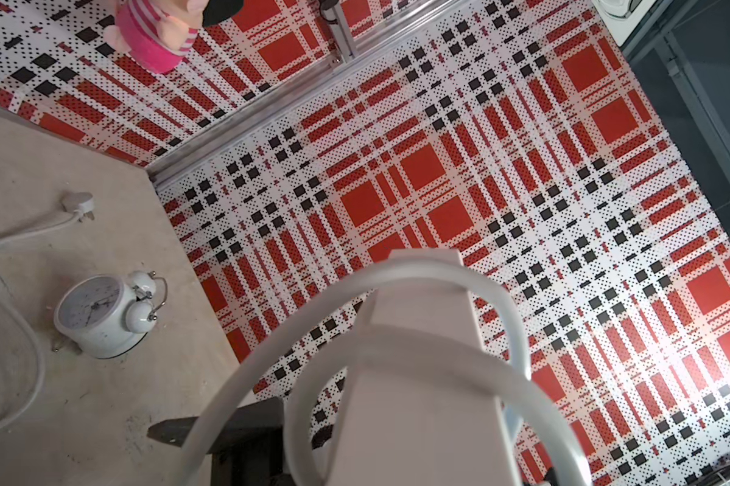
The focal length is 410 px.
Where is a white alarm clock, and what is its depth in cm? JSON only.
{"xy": [101, 312], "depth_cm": 44.9}
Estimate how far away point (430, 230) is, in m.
0.832
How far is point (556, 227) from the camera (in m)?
0.817
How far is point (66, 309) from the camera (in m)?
0.450
